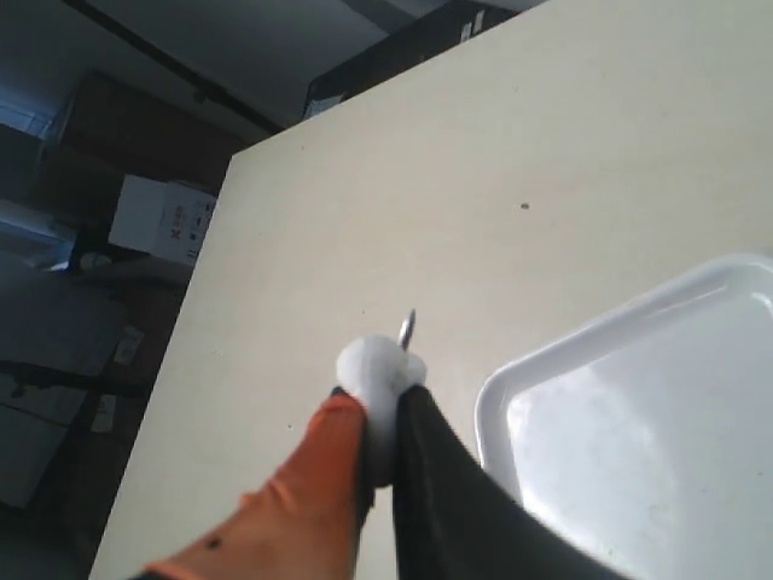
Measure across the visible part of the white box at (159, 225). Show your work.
True size ~ 20.7 cm
Opposite edges: (151, 254), (172, 183)
Size in the image = sqrt((172 - 151)**2 + (254 - 183)**2) = 74 px
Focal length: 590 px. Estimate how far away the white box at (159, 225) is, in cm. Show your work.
Distance from the camera = focal length * true size / size in the image = 590 * 20.7 / 74 = 165.0 cm
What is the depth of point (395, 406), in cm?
10.4
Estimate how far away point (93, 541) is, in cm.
164.0
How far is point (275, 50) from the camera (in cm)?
121.8
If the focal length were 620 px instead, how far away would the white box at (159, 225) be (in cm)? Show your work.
Distance from the camera = focal length * true size / size in the image = 620 * 20.7 / 74 = 173.4 cm
